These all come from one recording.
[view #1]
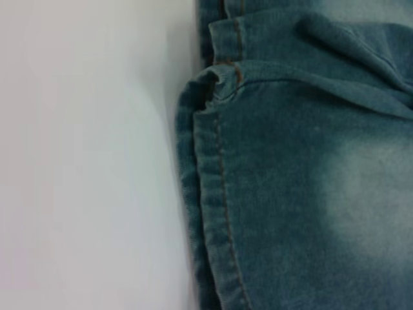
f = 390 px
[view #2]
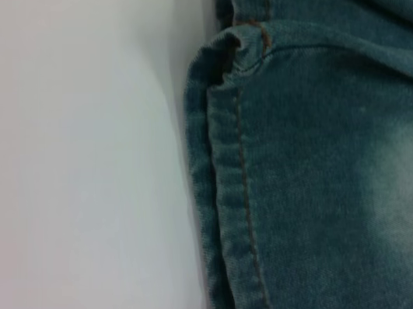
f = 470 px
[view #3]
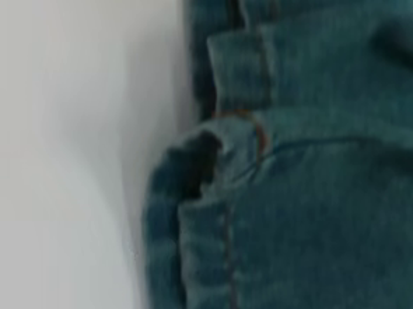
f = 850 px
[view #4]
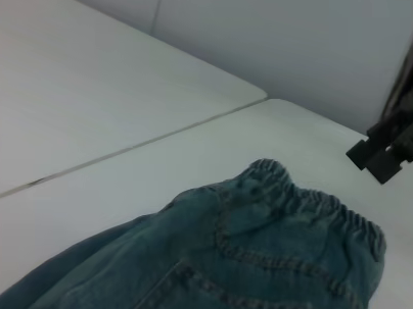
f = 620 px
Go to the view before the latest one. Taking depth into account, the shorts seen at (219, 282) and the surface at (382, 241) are six centimetres apart.
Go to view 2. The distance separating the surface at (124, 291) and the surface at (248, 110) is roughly nine centimetres.
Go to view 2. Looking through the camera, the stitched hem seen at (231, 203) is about twenty centimetres away.
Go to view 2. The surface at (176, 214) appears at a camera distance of nineteen centimetres.
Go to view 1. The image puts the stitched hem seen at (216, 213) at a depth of twenty-one centimetres.
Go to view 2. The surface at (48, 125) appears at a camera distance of eighteen centimetres.
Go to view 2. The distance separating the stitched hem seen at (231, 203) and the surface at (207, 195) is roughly one centimetre.
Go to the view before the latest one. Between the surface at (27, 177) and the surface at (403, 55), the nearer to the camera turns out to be the surface at (27, 177).
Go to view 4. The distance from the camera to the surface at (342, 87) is eighty-seven centimetres.
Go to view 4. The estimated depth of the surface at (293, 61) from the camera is eighty-nine centimetres.
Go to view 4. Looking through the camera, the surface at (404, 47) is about eighty-two centimetres away.
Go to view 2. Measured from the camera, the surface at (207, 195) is twenty centimetres away.
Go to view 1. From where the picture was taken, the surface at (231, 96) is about twenty-one centimetres away.
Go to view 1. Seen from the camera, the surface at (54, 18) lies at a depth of twenty centimetres.
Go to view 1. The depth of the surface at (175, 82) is twenty-two centimetres.
